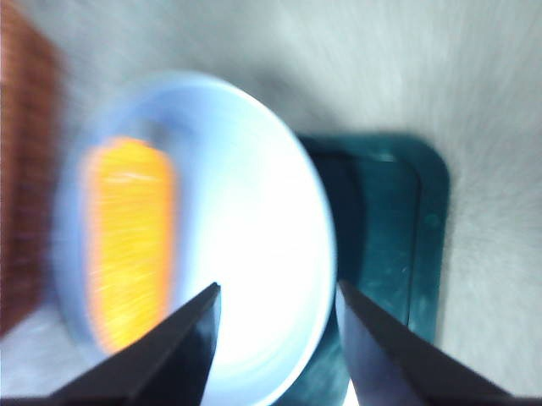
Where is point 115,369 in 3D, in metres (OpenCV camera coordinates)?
(-0.031, 0.032, 0.074)

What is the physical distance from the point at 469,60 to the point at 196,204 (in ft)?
0.56

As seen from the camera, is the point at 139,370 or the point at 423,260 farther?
the point at 423,260

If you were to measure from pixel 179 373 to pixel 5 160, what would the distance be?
26.3 cm

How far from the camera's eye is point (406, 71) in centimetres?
19.2

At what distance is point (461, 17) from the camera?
18.0 cm

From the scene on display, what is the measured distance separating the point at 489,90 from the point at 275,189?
0.376 ft

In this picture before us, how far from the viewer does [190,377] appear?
0.09 meters

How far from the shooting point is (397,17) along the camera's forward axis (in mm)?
194

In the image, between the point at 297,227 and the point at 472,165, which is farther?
the point at 297,227

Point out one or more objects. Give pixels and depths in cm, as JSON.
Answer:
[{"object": "flat black tray", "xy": [398, 229], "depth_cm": 18.8}, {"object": "wicker basket", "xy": [25, 169], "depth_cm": 29.5}, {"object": "light-blue plate", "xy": [255, 255], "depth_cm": 22.4}, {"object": "yellow-orange corn", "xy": [128, 238], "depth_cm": 21.7}]

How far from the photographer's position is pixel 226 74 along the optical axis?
0.810ft

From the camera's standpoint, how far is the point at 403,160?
18.9cm

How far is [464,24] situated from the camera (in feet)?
0.59

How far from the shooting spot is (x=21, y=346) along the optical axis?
1.116 feet

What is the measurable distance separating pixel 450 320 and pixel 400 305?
2.3 centimetres

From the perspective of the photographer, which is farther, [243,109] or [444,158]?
[243,109]

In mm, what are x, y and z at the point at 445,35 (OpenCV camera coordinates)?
(80, -80, 183)
